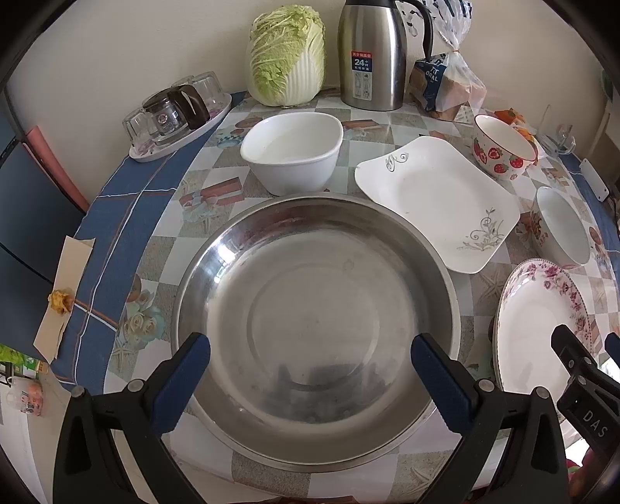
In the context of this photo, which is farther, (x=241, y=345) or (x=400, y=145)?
(x=400, y=145)

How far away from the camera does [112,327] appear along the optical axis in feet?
0.692

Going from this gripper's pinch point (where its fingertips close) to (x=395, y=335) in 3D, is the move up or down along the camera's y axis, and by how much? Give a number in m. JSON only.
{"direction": "down", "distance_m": 0.023}

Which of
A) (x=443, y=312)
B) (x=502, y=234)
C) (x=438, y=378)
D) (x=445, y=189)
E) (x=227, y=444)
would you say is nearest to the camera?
(x=438, y=378)

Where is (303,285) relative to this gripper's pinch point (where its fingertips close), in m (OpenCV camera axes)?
(-0.005, -0.018, 0.083)

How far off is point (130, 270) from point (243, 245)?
0.173m

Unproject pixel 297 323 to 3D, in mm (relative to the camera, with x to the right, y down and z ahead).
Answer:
(-10, 48, 197)

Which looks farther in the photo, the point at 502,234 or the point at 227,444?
the point at 502,234

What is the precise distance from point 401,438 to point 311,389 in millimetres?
81

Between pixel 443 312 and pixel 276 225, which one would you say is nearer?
pixel 443 312

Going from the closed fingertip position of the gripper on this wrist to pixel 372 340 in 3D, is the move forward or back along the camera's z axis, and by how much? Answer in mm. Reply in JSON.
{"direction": "forward", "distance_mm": 53}

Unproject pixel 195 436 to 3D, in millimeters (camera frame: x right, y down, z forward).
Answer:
(-101, 151, 153)

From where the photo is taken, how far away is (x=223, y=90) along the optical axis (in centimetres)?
46.1

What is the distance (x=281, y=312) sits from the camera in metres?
0.203

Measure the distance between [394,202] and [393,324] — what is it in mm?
129

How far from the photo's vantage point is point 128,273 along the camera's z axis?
245 millimetres

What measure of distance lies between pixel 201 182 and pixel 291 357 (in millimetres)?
265

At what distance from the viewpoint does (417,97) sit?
34.8cm

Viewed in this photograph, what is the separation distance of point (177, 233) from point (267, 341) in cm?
17.9

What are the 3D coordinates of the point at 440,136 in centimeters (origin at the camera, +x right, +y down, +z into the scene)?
(21.4, -21.1, 30.2)

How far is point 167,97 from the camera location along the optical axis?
0.988 ft

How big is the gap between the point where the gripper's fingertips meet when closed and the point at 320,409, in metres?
0.084

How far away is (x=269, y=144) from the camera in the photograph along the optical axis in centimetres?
27.2

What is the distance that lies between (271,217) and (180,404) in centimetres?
18.5

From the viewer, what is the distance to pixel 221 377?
17.9 cm

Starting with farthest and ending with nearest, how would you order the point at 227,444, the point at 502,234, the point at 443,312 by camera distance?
the point at 502,234 > the point at 443,312 > the point at 227,444

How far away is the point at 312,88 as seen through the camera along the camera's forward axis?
0.335 metres
